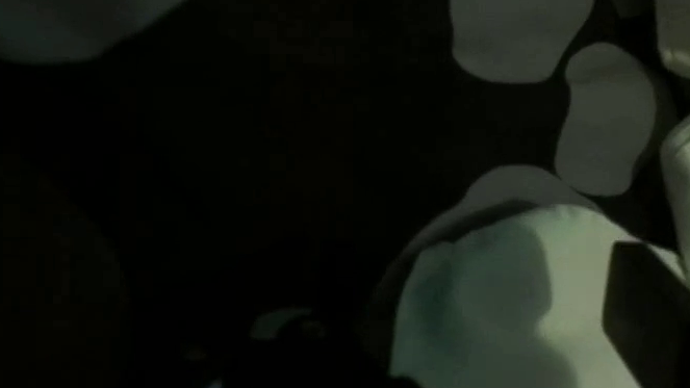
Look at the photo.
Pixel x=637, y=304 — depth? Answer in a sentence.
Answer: Pixel x=637, y=304 has a depth from the camera of 15.0 centimeters.
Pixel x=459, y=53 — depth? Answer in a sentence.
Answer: Pixel x=459, y=53 has a depth from the camera of 18.6 centimeters.
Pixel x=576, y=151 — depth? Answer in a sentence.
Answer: Pixel x=576, y=151 has a depth from the camera of 22.1 centimeters.
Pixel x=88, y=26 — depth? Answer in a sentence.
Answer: Pixel x=88, y=26 has a depth from the camera of 12.6 centimeters.
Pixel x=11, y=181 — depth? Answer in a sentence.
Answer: Pixel x=11, y=181 has a depth from the camera of 12.4 centimeters.
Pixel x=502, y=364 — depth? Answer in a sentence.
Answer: Pixel x=502, y=364 has a depth from the camera of 17.6 centimeters.
